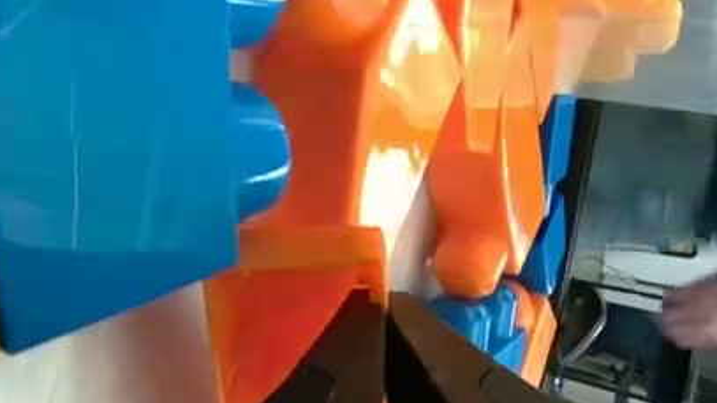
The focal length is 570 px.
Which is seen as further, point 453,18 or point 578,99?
point 578,99

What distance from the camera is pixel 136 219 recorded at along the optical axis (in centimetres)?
7.5

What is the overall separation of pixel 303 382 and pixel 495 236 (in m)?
0.163

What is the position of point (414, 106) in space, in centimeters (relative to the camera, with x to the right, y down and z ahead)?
(1.3, -2.3, 14.2)

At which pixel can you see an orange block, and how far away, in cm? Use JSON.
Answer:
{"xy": [291, 328], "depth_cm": 10.8}

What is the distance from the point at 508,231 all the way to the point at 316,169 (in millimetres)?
119

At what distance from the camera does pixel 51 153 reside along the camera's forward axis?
0.064 metres

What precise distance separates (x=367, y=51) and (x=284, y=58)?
18mm

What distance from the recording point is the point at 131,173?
7.3cm

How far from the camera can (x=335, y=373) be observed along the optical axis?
71 millimetres

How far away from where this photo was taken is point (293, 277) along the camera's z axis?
106 millimetres

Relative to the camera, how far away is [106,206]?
0.071 m

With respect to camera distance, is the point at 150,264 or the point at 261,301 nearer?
the point at 150,264

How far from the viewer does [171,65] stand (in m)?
0.077

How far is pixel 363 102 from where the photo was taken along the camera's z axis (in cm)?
12.4

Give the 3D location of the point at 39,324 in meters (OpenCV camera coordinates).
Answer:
(-0.038, 0.015, 0.066)

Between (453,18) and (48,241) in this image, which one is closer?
(48,241)
